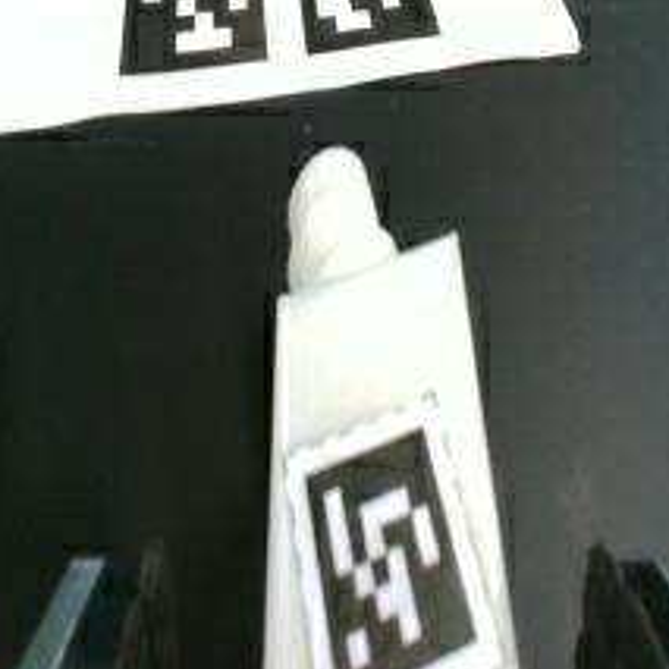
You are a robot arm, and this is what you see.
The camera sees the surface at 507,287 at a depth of 136 millimeters.
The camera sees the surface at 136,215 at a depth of 142 millimeters.
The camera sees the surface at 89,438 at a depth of 117 millimeters.
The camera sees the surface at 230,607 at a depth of 103 millimeters.
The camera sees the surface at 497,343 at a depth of 129 millimeters.
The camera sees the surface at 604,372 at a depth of 127 millimeters.
